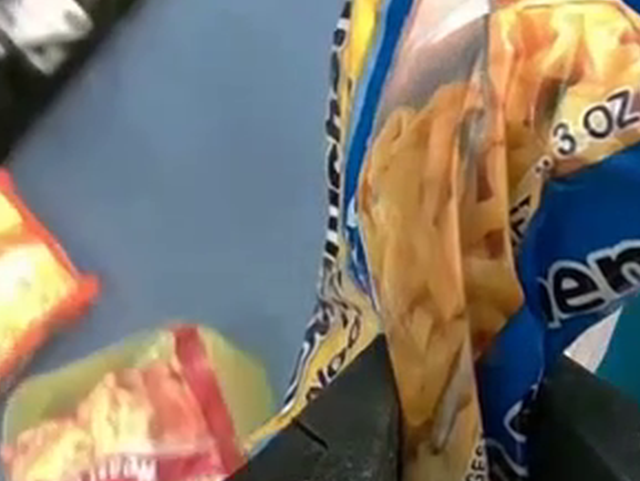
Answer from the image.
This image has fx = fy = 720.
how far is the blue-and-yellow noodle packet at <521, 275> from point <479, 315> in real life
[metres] 0.007
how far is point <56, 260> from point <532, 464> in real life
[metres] 0.424
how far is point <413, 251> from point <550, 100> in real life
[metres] 0.023
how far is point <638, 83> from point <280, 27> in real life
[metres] 0.407
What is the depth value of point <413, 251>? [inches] 3.2
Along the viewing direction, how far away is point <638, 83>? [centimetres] 7.7
